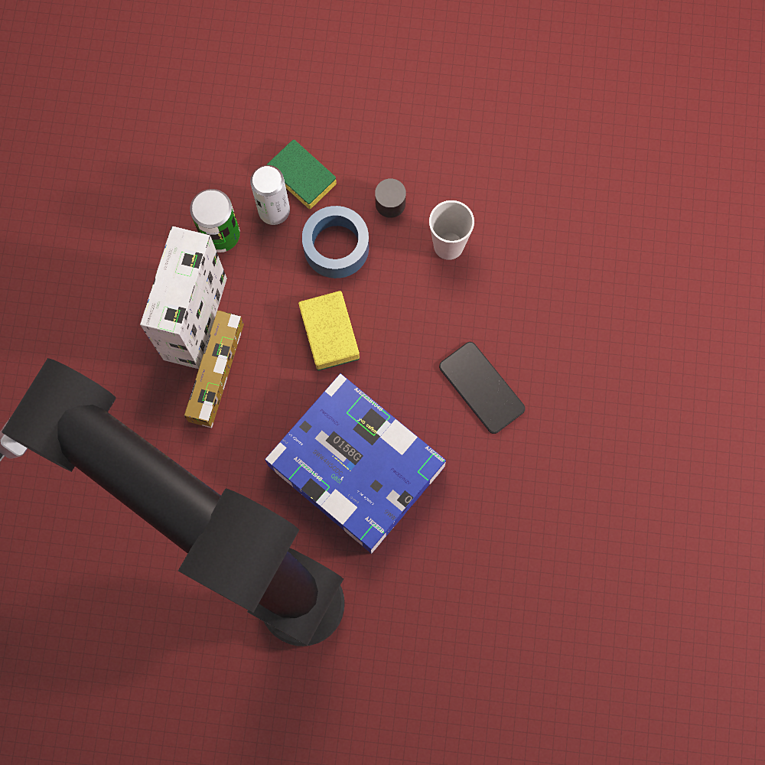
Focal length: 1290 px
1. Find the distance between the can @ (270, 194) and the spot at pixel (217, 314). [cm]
21
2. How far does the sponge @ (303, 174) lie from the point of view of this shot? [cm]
215
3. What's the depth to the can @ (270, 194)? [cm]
203
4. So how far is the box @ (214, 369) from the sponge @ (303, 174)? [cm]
37
